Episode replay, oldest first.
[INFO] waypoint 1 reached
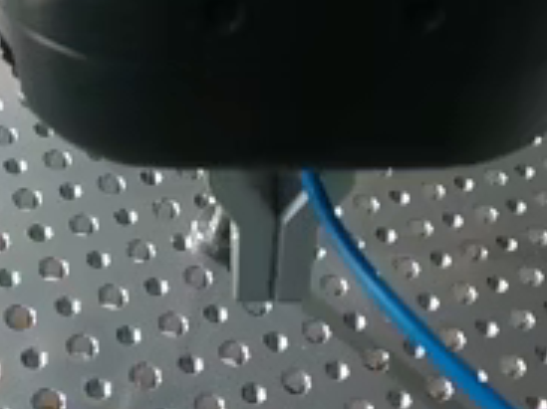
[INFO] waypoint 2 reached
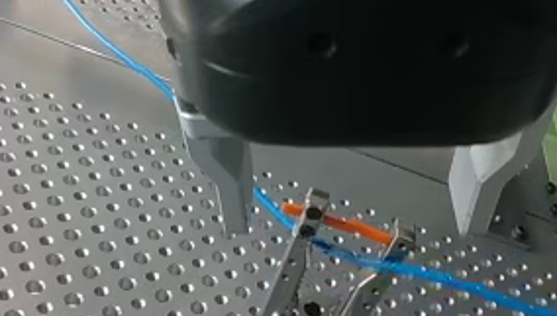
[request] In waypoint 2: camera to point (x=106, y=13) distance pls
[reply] About 53.5 centimetres
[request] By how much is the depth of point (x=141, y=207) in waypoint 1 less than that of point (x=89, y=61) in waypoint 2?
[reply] 17.8 centimetres
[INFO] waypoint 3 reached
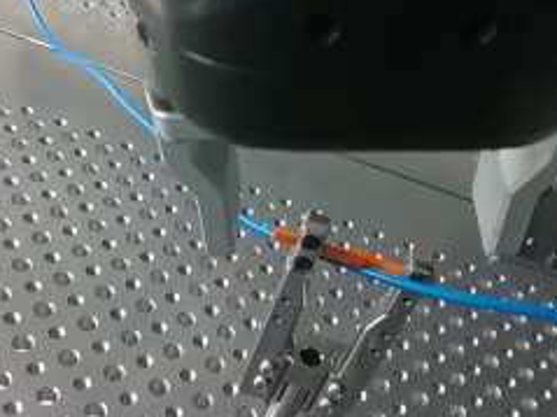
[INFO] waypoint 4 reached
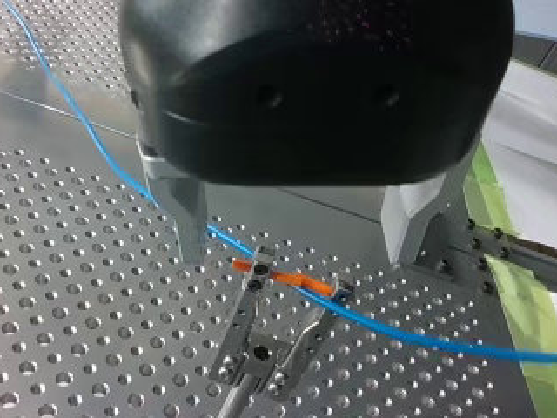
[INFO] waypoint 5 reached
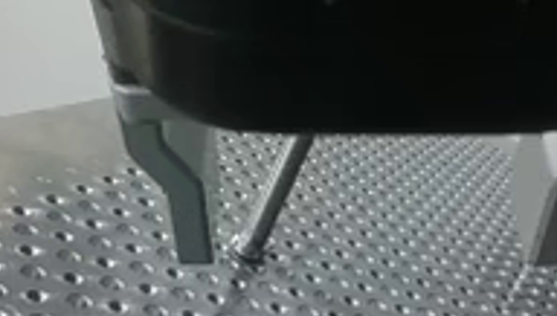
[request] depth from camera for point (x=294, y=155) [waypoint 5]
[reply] About 36.8 centimetres
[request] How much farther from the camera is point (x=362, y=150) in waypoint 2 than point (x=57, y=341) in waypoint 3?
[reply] 17.0 centimetres
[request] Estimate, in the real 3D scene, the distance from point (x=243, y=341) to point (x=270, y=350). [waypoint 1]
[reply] About 0.8 centimetres
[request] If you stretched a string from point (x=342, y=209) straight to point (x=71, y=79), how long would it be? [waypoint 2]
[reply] About 21.8 centimetres
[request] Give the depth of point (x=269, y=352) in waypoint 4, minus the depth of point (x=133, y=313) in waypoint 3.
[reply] -14.7 centimetres
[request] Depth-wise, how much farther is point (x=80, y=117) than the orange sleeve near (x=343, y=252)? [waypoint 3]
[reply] About 26.7 centimetres
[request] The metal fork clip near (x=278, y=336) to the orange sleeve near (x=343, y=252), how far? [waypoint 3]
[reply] About 3.2 centimetres
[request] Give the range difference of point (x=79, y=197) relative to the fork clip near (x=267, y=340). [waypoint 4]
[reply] About 19.7 centimetres
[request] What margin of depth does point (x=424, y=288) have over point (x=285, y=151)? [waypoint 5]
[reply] About 5.7 centimetres
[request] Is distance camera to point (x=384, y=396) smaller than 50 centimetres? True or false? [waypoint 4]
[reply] True
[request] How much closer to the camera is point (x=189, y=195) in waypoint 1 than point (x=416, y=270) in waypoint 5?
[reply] 14.3 centimetres
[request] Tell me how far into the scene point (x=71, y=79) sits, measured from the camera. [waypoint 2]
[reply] About 44.9 centimetres
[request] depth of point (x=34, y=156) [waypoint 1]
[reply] About 29.5 centimetres
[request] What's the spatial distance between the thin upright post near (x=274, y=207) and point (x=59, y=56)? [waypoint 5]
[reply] About 123.9 centimetres
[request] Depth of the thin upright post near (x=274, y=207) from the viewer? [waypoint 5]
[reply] About 37.7 centimetres
